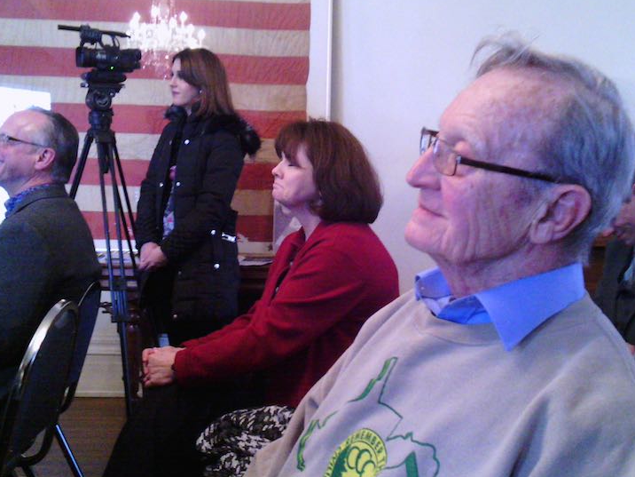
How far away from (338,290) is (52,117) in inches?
45.8

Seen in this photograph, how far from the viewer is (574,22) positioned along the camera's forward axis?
11.0ft

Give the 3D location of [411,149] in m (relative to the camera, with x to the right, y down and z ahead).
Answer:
(0.44, -0.42, 3.35)

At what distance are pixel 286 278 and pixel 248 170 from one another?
158 centimetres

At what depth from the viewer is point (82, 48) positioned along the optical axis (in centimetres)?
274

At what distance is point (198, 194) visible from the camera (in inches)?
113

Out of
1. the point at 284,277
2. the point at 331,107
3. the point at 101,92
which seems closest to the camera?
the point at 284,277

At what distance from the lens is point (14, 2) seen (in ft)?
10.8

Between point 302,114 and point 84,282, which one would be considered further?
point 302,114

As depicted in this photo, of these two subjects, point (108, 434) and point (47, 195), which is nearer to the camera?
point (47, 195)

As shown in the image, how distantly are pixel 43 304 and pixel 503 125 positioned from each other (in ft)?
4.83

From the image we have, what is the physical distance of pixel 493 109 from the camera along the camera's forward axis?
94 cm

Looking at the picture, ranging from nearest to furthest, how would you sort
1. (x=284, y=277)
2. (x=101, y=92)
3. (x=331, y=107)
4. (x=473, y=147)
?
(x=473, y=147)
(x=284, y=277)
(x=101, y=92)
(x=331, y=107)

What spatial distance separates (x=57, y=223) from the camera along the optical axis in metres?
2.09

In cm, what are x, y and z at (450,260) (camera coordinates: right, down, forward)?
(18, 3, 97)

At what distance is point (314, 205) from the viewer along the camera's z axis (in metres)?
1.99

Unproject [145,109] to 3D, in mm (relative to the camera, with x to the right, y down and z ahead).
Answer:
(-820, -612, 3404)

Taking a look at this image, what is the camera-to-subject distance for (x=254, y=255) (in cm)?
341

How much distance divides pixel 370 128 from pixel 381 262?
1.56 m

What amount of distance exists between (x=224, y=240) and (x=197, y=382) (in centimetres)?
99

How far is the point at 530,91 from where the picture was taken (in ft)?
3.04

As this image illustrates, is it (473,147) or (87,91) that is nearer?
(473,147)

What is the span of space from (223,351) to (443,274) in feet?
3.31
